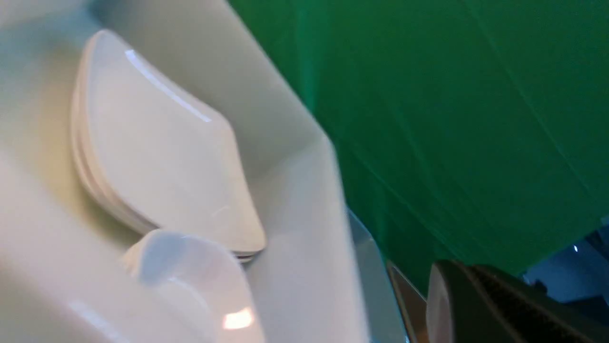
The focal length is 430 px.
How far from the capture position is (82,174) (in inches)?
13.75

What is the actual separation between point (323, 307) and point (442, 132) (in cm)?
42.6

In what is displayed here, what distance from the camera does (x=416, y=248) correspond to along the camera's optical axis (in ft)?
2.617

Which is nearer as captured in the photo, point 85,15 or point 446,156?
point 85,15

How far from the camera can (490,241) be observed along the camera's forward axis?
0.777 meters

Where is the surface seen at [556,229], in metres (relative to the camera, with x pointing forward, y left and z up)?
(0.765, -0.444, -0.094)

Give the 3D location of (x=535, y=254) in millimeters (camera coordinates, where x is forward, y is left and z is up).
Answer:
(790, -418, -141)

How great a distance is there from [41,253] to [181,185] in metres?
0.327

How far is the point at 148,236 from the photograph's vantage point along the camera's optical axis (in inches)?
12.29

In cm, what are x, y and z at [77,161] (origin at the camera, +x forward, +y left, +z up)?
(35.1, 18.6, 1.3)

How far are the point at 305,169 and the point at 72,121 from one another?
0.900 ft

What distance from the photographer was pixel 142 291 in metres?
0.154

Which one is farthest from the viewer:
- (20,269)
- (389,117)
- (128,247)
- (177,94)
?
(389,117)

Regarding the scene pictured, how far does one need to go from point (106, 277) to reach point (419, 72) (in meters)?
0.586

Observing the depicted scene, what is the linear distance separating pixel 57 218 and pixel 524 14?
0.651 metres

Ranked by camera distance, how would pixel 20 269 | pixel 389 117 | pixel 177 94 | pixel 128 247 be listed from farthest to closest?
pixel 389 117 → pixel 177 94 → pixel 128 247 → pixel 20 269

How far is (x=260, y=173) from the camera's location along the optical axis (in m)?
0.613

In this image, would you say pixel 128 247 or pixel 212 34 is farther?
pixel 212 34

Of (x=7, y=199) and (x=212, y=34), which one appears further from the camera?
(x=212, y=34)

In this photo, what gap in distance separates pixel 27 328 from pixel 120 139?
0.304m

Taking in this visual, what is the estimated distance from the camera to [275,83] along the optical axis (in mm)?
572

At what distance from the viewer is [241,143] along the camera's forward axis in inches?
23.45

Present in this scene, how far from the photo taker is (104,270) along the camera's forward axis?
0.467 feet
